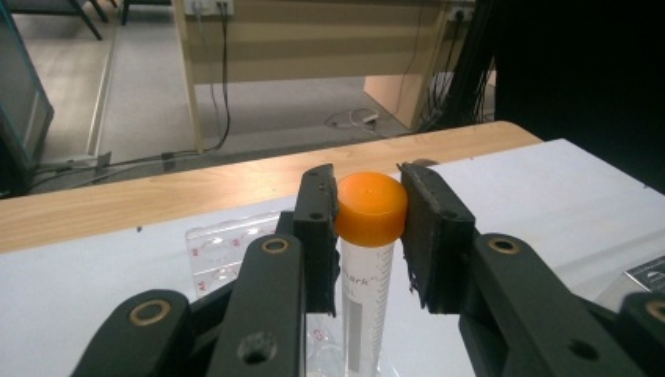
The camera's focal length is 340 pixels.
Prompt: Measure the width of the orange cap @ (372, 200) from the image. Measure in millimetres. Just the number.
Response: 18

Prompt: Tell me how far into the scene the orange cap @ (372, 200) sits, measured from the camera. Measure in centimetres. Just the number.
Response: 9.3

